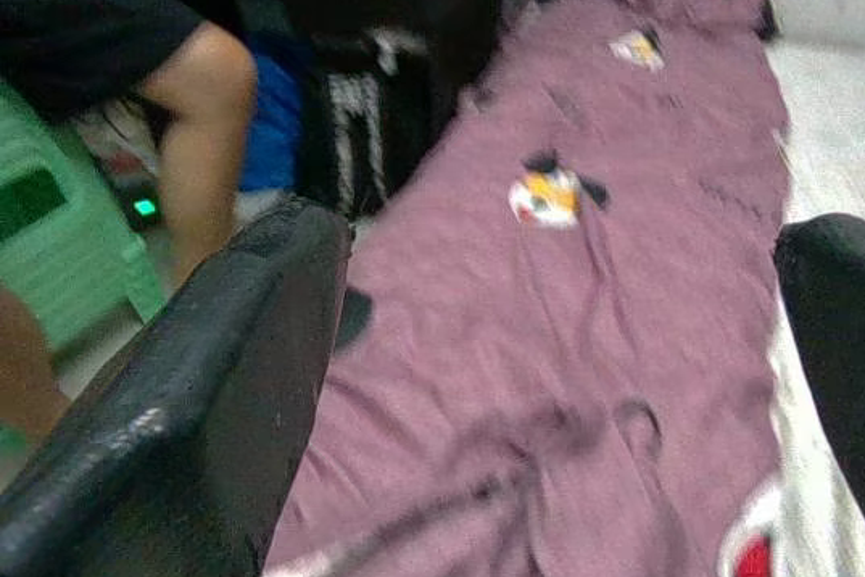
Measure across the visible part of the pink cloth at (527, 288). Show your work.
True span ≈ 39.8 cm
Edges: (365, 243), (763, 354)
Apparent span = sqrt((763 - 365)^2 + (354 - 243)^2) = 413 px
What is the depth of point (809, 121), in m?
1.006
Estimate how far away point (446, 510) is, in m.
0.380
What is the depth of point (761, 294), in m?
0.623
